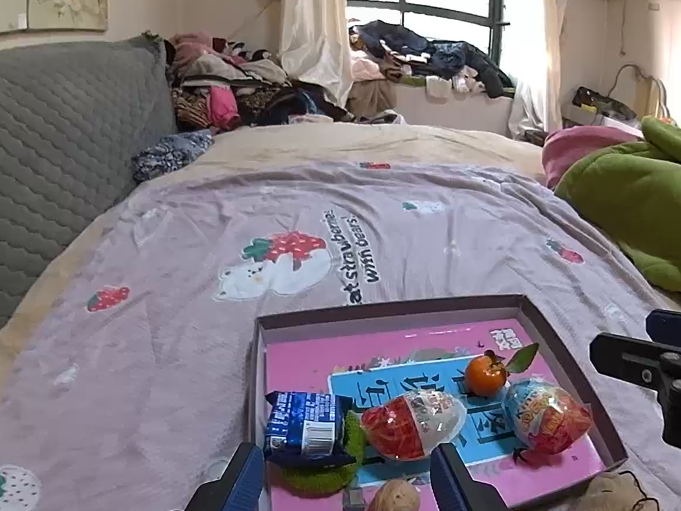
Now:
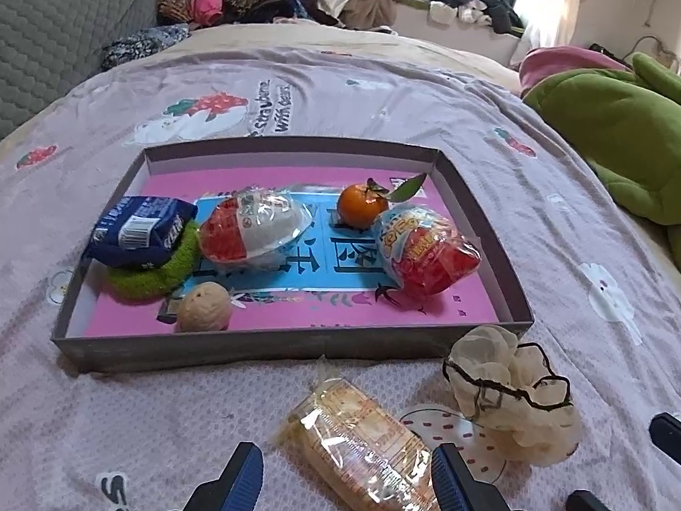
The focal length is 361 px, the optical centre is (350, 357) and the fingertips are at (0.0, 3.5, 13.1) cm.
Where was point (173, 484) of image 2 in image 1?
out of view
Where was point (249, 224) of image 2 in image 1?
[427, 429]
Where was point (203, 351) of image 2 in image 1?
out of view
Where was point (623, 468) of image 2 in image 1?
out of view
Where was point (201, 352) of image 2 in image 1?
out of view
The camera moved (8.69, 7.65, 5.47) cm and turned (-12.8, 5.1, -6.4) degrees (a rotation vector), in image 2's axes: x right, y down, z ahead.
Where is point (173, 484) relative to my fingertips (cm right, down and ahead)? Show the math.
Match in image 1: out of view, so can't triangulate
Depth by eye ≈ 15.7 cm
Right of the camera ≈ -8.8 cm
Down from the camera ≈ 6.4 cm
Offset = (right, down, depth) - fingertips = (-8.8, 6.4, 15.7) - (0.0, 3.5, 13.1) = (-8.8, 2.9, 2.6) cm
Between the fingers? no
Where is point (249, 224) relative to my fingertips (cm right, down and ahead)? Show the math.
Match in image 1: (427, 429)
Lens distortion: too large to triangulate
Depth by eye ≈ 19.5 cm
Right of the camera ≈ -5.9 cm
Down from the camera ≈ -7.8 cm
Offset = (right, down, depth) - fingertips = (-5.9, -7.8, 19.5) - (0.0, 3.5, 13.1) = (-5.9, -11.3, 6.4) cm
Between the fingers? no
